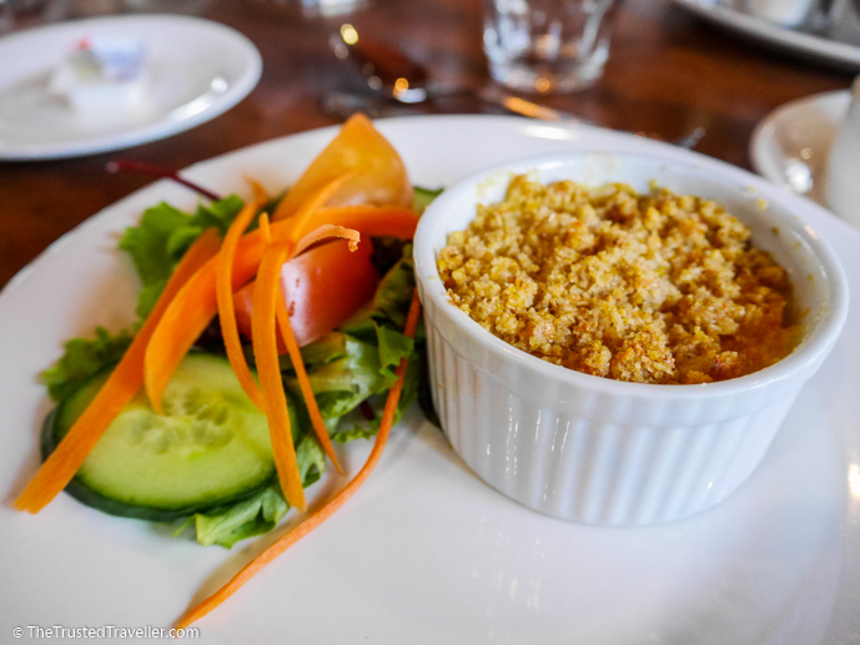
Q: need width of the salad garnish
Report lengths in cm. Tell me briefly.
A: Maybe 10.5 cm.
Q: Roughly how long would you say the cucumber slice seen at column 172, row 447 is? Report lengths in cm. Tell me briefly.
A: Maybe 5.4 cm.
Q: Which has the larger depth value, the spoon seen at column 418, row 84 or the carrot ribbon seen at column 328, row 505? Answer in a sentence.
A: That's the spoon.
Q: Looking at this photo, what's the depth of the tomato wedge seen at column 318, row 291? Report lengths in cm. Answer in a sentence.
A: Its depth is about 20.5 cm.
